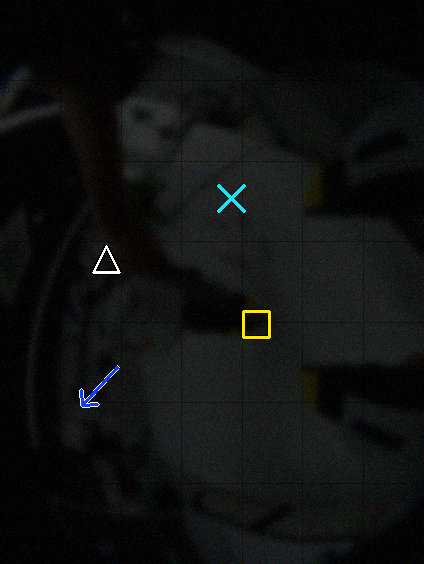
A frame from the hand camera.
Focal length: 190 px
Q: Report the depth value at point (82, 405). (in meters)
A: 3.456
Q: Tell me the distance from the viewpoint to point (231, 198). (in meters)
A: 0.456
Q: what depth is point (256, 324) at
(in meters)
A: 0.271
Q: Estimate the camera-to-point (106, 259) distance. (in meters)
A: 1.411
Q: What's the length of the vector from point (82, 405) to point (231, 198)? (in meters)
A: 6.204
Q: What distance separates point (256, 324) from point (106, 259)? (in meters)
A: 1.580
